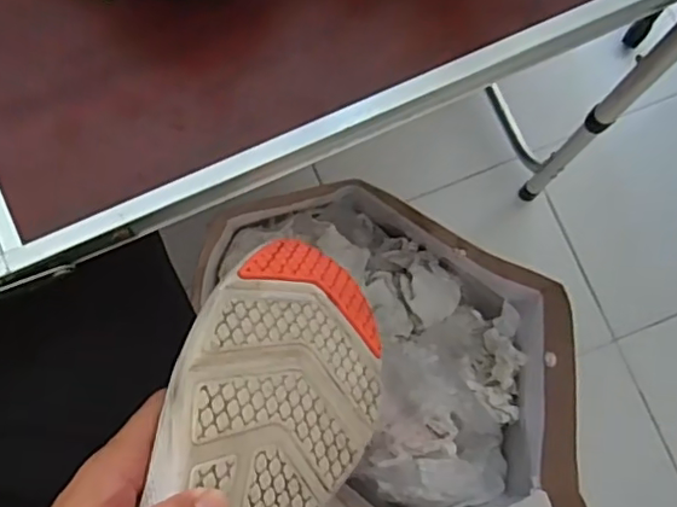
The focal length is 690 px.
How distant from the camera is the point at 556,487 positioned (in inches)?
25.44

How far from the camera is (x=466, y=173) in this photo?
3.407 feet

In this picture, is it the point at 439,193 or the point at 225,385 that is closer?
the point at 225,385

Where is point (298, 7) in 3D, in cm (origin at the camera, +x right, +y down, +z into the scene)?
(-2.4, -13.5, 40.2)

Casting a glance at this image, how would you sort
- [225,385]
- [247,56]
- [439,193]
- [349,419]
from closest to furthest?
[225,385] → [349,419] → [247,56] → [439,193]

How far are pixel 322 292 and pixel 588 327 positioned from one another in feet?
2.374

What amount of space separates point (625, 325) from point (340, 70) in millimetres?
736

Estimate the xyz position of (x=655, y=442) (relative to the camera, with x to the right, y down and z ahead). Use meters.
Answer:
(0.424, 0.259, 0.938)

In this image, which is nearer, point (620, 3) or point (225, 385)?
point (225, 385)

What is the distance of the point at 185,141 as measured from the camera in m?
0.371

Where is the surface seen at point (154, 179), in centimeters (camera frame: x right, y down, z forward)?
(-9.8, -3.8, 36.2)

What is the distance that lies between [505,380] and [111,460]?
502 millimetres

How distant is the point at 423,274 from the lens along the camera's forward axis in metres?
0.777

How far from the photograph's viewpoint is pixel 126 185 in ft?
1.181

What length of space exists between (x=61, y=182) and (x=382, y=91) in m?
0.179

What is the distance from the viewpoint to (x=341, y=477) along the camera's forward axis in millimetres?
322

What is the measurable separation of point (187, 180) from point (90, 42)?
0.096 m

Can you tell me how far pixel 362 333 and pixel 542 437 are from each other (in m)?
0.388

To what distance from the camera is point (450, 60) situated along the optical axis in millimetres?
393

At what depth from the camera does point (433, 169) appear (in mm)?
1052

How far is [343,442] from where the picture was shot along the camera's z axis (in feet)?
1.081

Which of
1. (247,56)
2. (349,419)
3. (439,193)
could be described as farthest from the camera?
(439,193)

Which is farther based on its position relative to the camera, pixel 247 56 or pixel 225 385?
pixel 247 56
